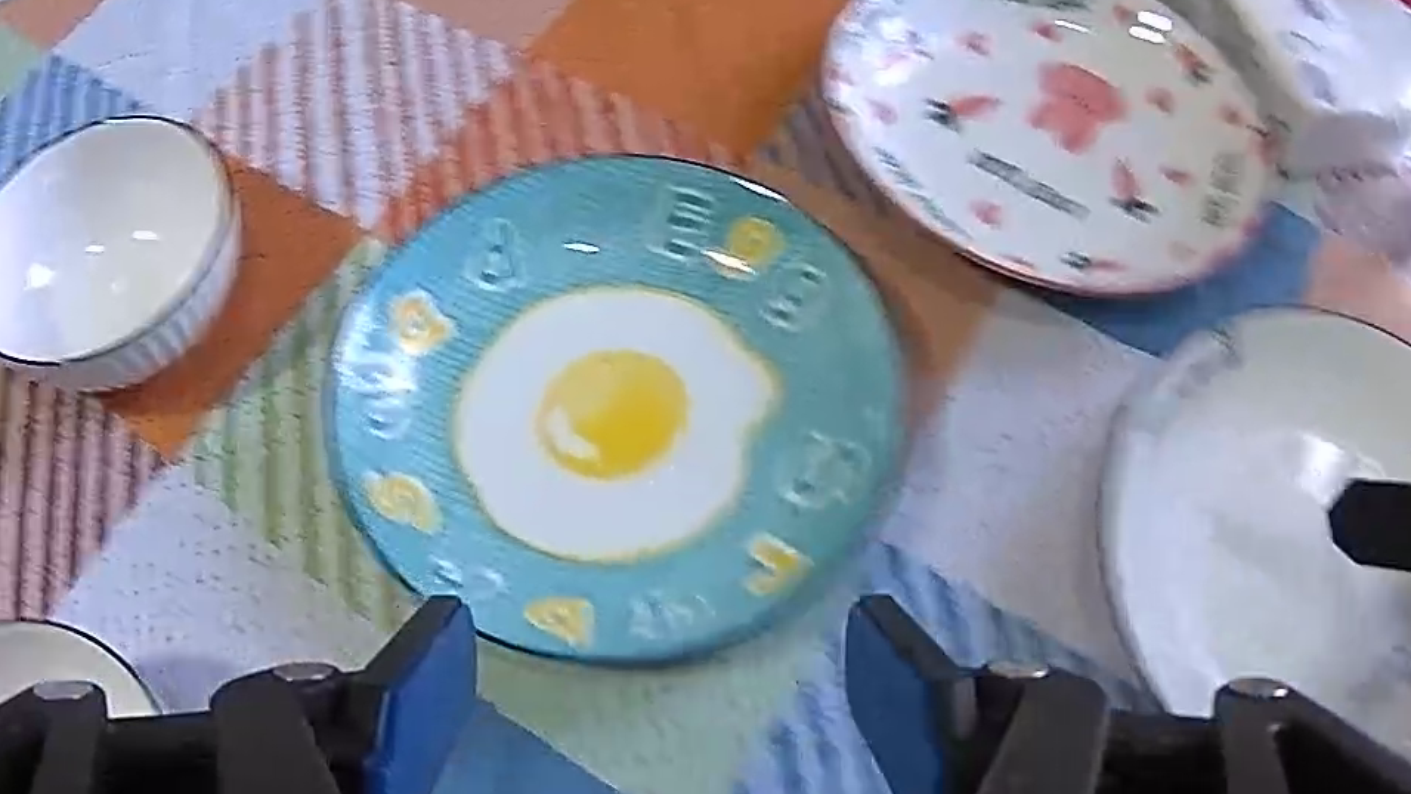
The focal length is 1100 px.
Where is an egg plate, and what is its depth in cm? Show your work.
Pixel: (615, 419)
Opposite edges: (328, 409), (903, 409)
Span in pixels = 903 - 328 = 575 px
Real span: about 19.6 cm
Depth = focal length * real span / span in pixels = 1100 * 19.6 / 575 = 37.5 cm
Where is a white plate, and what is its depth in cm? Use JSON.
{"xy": [1049, 119], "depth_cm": 46.1}
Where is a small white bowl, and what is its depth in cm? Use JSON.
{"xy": [98, 265], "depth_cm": 41.2}
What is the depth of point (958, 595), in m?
0.359
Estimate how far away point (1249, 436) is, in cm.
37.4
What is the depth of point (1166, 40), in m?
0.463
